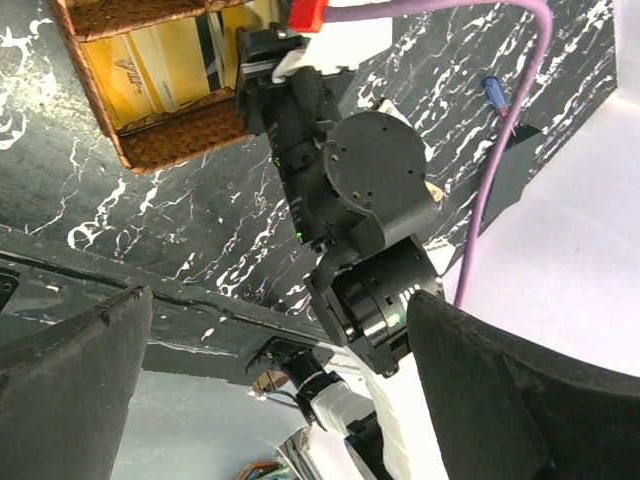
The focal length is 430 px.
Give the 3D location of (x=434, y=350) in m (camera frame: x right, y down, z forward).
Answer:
(0.032, 0.031, 0.125)

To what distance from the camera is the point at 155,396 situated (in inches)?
25.41

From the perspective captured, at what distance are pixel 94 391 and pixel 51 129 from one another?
333 mm

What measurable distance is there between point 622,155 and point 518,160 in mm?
249

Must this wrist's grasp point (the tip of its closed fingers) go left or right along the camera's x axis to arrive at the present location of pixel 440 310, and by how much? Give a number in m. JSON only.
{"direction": "right", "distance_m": 0.048}

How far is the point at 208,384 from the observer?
2.315 ft

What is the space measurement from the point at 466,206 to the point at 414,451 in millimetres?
571

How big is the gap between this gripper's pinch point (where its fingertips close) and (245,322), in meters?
0.54

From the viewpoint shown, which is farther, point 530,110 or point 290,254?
point 530,110

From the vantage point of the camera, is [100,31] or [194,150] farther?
[194,150]

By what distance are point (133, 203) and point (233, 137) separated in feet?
0.47

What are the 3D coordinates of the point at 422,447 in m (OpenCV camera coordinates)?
(0.084, 0.171, 0.361)

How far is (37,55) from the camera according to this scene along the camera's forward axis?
0.32 meters

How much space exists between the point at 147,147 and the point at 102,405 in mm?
296

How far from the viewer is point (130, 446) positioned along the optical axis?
2.250 feet

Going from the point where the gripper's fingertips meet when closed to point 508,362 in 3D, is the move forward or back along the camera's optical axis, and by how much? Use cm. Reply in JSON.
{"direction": "back", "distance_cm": 6.2}

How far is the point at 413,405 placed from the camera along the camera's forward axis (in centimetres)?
33.5

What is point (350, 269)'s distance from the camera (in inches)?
11.33

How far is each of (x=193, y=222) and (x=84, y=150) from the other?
0.489ft

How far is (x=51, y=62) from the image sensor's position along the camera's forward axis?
32.4cm

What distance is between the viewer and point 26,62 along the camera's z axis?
0.31 meters

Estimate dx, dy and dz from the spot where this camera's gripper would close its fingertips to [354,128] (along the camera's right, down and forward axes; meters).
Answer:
(0.032, -0.077, 0.079)

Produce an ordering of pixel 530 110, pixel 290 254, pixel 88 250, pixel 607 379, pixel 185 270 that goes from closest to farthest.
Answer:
1. pixel 607 379
2. pixel 88 250
3. pixel 185 270
4. pixel 290 254
5. pixel 530 110

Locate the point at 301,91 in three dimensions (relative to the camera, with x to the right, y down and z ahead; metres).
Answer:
(-0.013, -0.101, 0.294)

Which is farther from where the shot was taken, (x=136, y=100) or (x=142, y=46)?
(x=136, y=100)

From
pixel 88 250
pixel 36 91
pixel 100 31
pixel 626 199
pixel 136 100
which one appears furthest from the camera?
pixel 626 199

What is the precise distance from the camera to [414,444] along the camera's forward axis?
1.174 feet
